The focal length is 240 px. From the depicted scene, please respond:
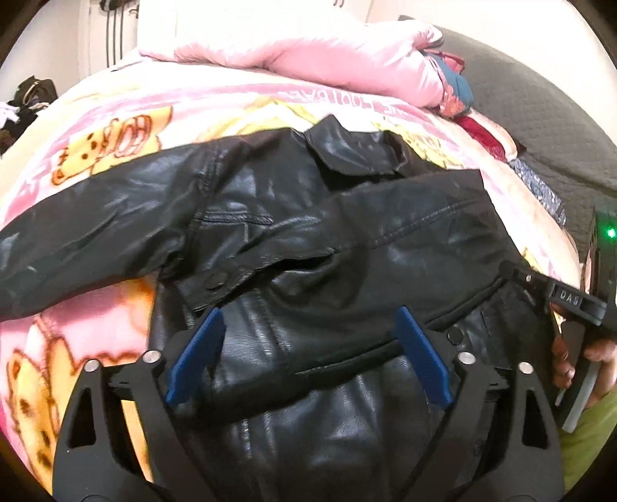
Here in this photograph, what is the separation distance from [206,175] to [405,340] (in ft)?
0.69

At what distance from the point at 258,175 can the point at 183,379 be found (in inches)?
8.34

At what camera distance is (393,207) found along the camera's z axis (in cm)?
23.1

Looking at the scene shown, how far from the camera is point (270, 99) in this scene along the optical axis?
16.09 inches

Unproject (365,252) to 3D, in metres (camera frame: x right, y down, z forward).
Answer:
(0.048, 0.006, 0.197)

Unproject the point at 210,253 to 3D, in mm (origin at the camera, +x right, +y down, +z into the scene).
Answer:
(-78, 6, 179)

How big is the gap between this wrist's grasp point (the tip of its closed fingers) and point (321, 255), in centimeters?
4.1

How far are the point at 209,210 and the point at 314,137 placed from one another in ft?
0.59

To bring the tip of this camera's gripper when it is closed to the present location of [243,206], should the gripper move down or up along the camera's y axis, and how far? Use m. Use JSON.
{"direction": "up", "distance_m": 0.071}

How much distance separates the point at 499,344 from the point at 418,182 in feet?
0.67

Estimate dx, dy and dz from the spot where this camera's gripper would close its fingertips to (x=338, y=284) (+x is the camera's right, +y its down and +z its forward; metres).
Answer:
(0.021, -0.008, 0.030)

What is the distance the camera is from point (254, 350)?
0.373 feet

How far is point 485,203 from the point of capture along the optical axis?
281 mm

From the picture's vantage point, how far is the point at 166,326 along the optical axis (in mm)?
127

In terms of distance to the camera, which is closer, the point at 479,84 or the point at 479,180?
the point at 479,180

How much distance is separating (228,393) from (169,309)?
72 millimetres

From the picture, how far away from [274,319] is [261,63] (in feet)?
2.91

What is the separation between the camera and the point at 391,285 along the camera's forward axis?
7.13 inches

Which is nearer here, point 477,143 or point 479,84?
point 477,143

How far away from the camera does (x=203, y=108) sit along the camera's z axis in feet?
1.10

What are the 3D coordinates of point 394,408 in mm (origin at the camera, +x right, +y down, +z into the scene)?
(58, 109, 124)

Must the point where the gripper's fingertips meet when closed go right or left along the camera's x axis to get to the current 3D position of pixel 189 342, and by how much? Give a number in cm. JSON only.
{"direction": "left", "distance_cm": 4.6}

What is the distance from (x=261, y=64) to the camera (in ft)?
2.18

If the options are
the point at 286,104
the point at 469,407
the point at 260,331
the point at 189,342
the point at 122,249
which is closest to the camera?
the point at 469,407

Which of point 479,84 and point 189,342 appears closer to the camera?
point 189,342

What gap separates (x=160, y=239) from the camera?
15.3 centimetres

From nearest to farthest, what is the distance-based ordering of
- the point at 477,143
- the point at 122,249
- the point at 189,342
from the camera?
1. the point at 189,342
2. the point at 122,249
3. the point at 477,143
